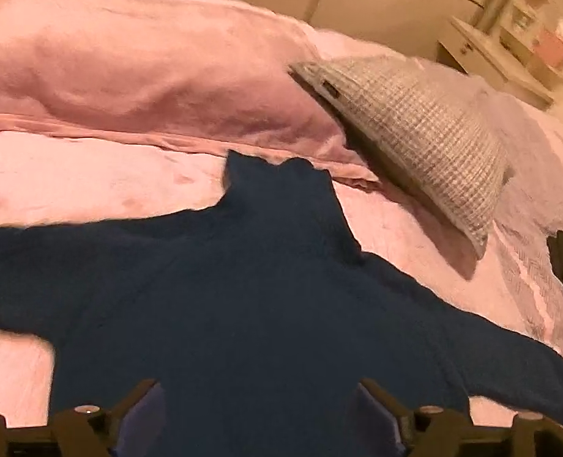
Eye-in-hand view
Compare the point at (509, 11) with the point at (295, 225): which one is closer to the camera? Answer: The point at (295, 225).
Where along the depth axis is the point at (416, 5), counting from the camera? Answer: 2.058m.
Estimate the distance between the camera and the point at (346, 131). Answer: 0.744m.
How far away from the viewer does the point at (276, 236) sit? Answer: 0.589m.
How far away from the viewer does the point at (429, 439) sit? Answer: 0.083m.
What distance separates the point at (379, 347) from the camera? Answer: 0.515m.
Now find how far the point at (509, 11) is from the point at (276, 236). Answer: 2.004m.
